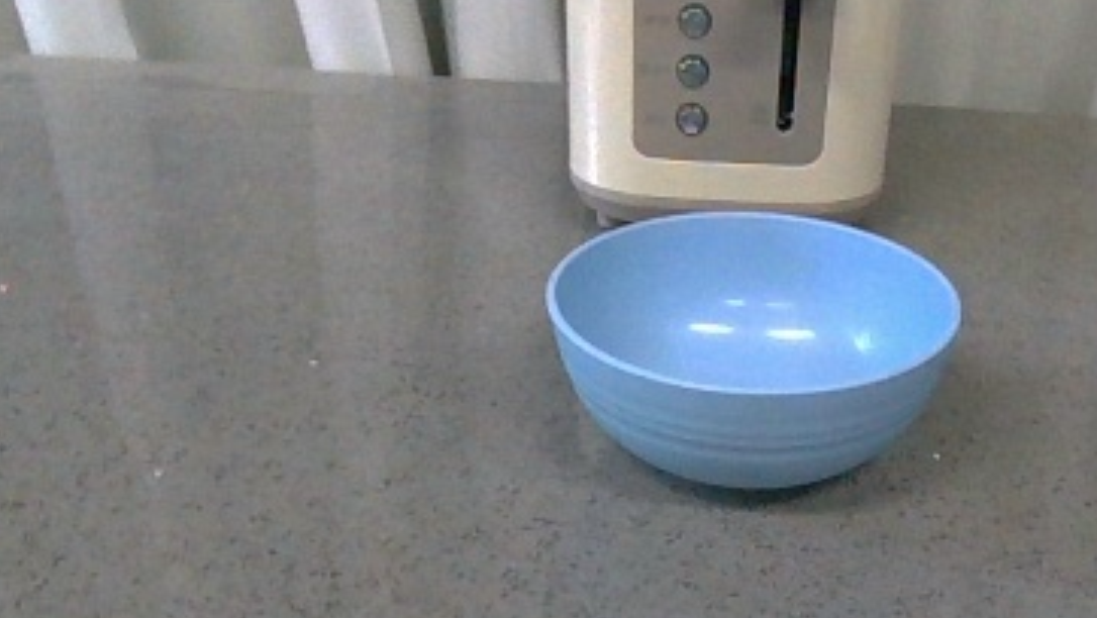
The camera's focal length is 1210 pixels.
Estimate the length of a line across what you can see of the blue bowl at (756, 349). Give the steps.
Physical size: about 11.8 cm
Edges: (559, 351), (946, 351)
Size in pixels = 946 - 559 = 387 px
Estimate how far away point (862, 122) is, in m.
0.543
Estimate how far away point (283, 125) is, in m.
0.706
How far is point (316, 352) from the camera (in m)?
0.467
